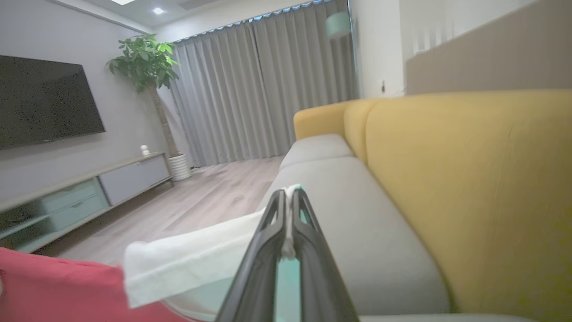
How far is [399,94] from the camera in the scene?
1.57m

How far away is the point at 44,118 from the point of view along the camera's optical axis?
5.918 ft

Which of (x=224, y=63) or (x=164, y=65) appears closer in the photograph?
(x=164, y=65)

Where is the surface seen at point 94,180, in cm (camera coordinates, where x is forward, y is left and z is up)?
(194.3, 174.1, -1.4)

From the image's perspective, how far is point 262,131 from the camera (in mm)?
3644

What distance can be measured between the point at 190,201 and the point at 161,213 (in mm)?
297

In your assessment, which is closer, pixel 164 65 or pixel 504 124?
pixel 504 124

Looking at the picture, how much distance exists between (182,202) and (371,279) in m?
2.21

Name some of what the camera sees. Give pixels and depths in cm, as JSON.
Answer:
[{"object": "potted plant", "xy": [148, 62], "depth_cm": 275.1}, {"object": "TV cabinet", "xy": [89, 187], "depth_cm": 189.5}, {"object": "yellow sofa backrest", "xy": [469, 179], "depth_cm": 40.9}]

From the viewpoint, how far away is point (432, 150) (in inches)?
21.18

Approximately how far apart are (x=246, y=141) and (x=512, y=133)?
358.8 centimetres

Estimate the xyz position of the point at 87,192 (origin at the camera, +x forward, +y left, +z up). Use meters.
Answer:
(1.878, 1.742, -0.124)

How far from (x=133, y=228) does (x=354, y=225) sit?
6.477 feet

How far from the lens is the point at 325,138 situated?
2278mm

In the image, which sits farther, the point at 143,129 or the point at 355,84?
the point at 355,84

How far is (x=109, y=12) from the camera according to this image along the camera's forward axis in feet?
8.35

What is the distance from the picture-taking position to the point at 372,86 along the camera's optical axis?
93.95 inches

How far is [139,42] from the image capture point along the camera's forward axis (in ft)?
8.78
